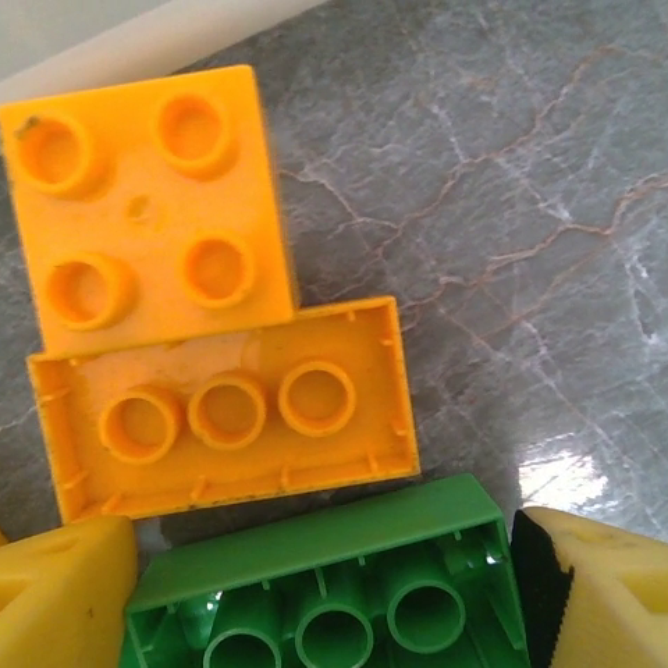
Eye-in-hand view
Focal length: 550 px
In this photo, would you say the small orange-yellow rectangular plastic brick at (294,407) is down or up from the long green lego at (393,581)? up
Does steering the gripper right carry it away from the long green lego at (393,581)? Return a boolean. false
